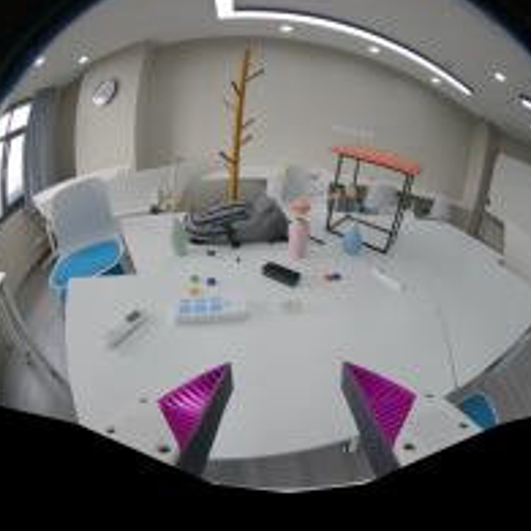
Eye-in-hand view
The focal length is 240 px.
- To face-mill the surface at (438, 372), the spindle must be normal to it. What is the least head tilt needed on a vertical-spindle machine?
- 0 deg
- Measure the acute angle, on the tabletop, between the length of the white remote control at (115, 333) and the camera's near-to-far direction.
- 29 deg
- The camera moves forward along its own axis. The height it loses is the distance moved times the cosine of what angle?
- 58 deg
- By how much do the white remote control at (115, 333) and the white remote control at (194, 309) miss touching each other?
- 92 mm
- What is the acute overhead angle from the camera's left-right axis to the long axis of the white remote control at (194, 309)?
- 6 deg
